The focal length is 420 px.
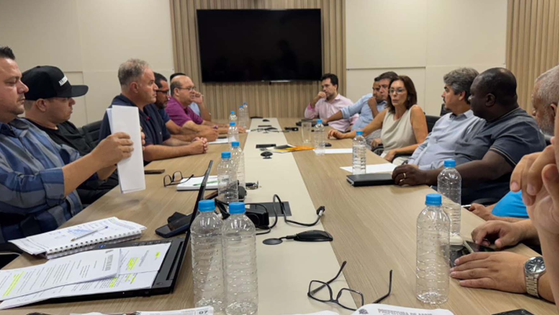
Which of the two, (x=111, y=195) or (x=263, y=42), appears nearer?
(x=111, y=195)

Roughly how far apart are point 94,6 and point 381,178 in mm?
5650

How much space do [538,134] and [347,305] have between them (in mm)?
1702

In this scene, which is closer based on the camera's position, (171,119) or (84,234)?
(84,234)

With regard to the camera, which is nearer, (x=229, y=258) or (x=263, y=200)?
(x=229, y=258)

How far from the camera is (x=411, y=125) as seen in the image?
151 inches

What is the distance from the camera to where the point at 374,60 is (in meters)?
6.66

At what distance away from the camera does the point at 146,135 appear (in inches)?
125

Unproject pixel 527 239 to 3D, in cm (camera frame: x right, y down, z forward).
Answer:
(79, 26, 137)

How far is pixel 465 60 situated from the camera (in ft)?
21.9

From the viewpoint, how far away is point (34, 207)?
63.2 inches

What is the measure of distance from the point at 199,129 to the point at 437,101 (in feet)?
13.3

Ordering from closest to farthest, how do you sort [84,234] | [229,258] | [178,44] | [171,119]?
[229,258] → [84,234] → [171,119] → [178,44]

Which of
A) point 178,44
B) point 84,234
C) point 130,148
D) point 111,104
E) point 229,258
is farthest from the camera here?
point 178,44

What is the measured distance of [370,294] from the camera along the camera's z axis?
3.51 feet

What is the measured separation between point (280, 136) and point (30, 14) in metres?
4.54

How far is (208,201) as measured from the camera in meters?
1.07

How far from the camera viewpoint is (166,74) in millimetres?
6455

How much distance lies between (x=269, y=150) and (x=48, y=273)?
7.38ft

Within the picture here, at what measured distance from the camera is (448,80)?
2.93 m

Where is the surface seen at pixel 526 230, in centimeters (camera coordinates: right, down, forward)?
(78, 23, 135)

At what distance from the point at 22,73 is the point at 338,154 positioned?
2164 mm

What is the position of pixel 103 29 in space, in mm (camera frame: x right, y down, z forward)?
(-2621, -1902, 6241)
